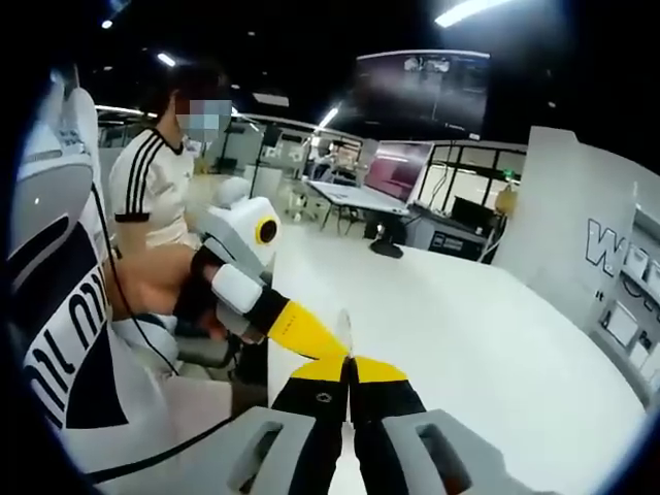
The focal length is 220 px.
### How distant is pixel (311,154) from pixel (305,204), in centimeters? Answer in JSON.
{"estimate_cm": 186.8}

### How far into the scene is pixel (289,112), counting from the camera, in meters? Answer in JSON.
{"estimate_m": 4.621}

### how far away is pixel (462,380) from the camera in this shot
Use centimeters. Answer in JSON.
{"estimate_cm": 23.6}

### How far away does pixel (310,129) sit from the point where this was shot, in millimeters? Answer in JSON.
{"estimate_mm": 5024}

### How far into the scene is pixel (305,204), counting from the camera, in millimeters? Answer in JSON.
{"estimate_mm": 4313}

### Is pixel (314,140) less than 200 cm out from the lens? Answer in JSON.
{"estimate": false}

